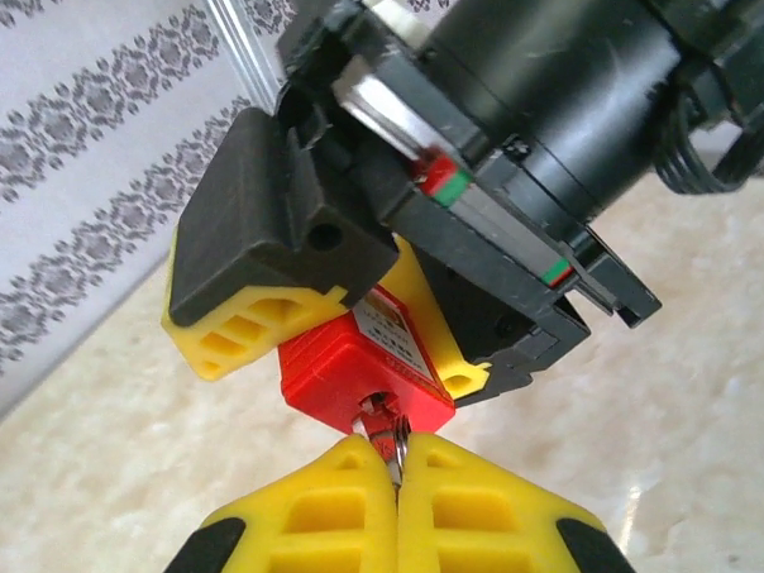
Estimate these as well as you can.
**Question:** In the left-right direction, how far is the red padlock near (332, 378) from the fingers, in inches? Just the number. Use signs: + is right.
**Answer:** -0.5

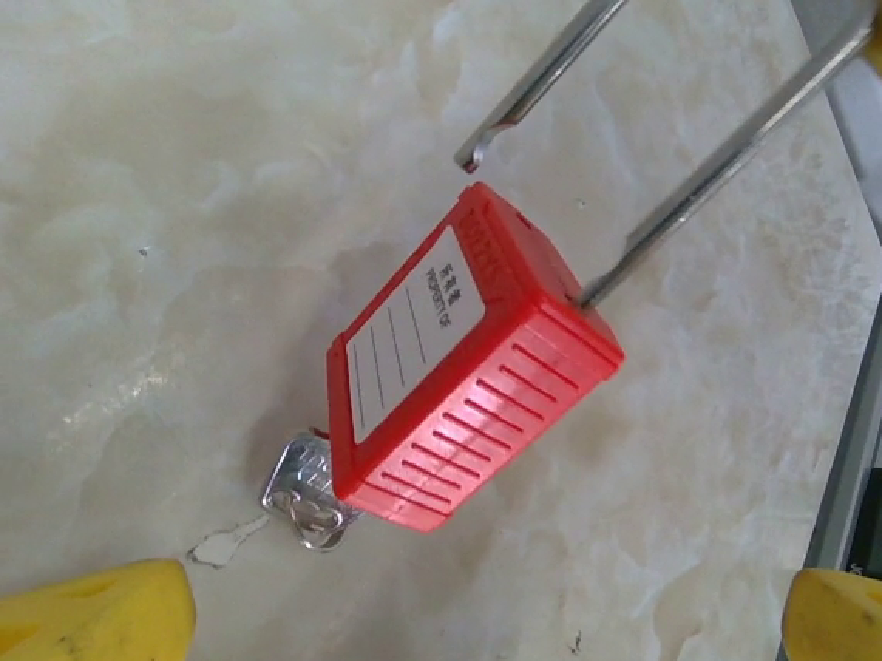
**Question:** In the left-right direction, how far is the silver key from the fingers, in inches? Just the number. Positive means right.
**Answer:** -1.5

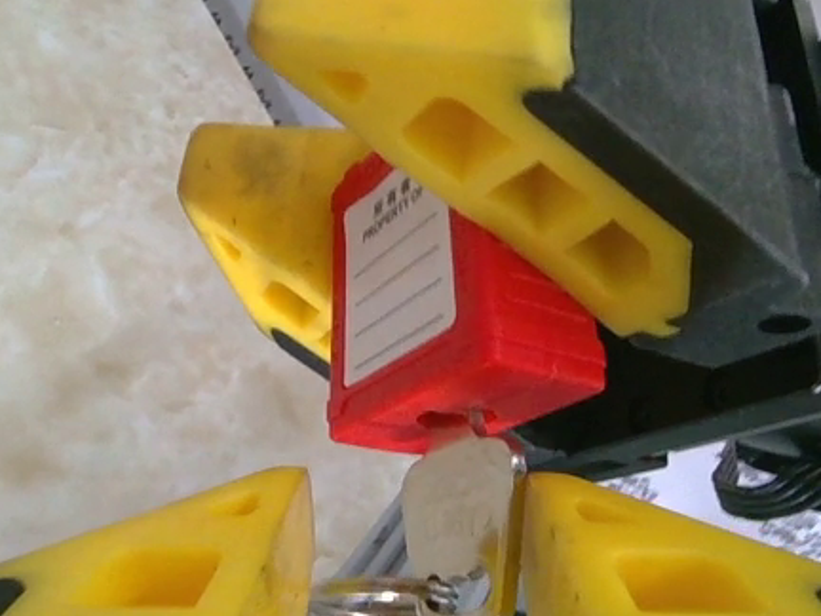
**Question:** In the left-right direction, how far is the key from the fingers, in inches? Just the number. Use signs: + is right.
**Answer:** 0.2

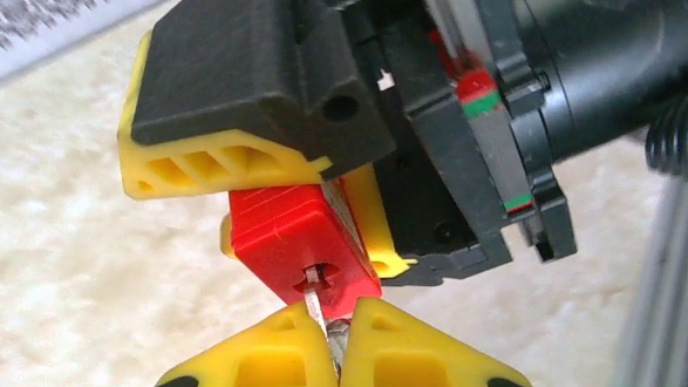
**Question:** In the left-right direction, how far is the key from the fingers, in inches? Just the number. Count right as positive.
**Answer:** -0.2

